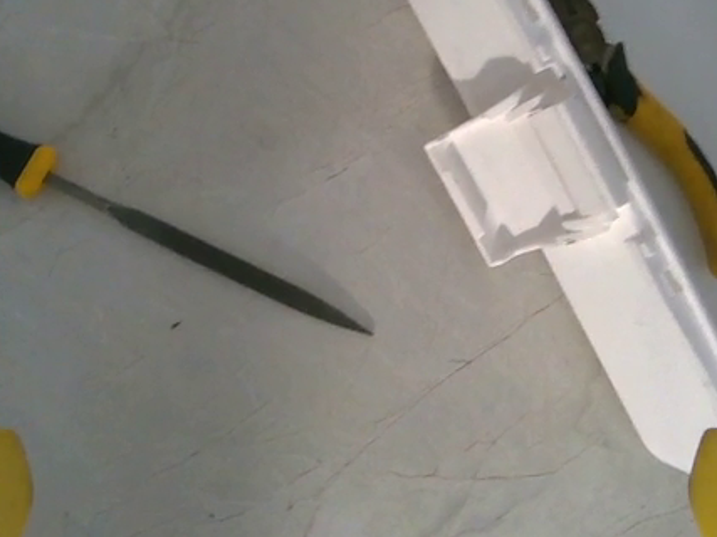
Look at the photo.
How much distance separates the camera from the spot at (148, 492)? Use inches. Round it.
Answer: 8 inches.
How far off is the spot at (41, 368) from whoever took this picture? Use inches. Round it.
Answer: 8 inches.
How far away does the spot at (168, 81) sit from the point where this was shot? Use inches. Round it.
Answer: 8 inches.
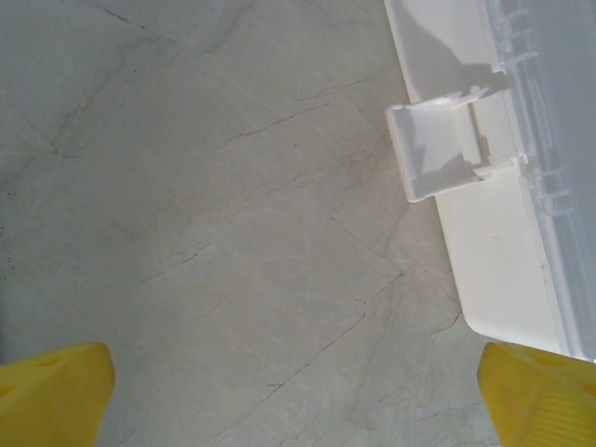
How much distance separates the camera from the spot at (582, 208)? Use inches. Round it.
Answer: 6 inches.
How far off is the spot at (280, 255) from whoever took this picture? Use inches. Round it.
Answer: 7 inches.
How far away does the spot at (45, 202) sit from the point where this was shot? Use inches. Round it.
Answer: 6 inches.
